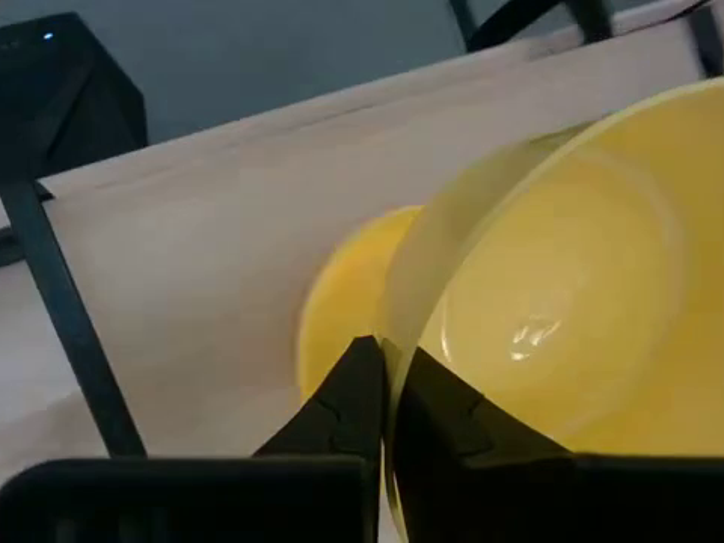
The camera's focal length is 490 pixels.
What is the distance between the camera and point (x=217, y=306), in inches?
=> Close to 8.0 in.
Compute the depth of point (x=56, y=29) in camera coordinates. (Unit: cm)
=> It's 60.6 cm away.
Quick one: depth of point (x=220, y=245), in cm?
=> Maybe 20.4 cm.
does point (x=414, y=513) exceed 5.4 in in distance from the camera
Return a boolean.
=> False
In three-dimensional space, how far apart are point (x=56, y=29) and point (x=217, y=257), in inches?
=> Roughly 23.8 in.
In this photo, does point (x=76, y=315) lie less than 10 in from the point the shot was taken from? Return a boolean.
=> True
